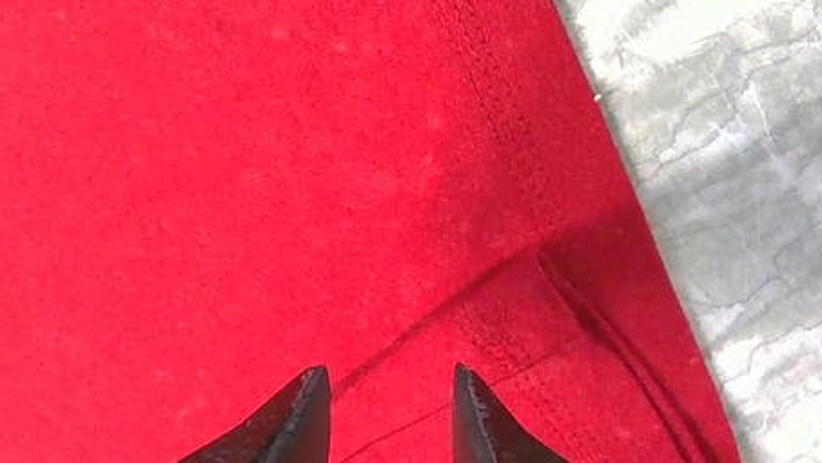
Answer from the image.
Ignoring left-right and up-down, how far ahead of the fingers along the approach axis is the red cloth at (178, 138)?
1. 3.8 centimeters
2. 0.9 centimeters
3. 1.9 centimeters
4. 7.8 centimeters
4.
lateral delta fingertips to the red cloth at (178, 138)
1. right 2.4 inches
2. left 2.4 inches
2.
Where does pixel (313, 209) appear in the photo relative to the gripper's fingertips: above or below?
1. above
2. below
1.
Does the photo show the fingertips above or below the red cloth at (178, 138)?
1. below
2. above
1.
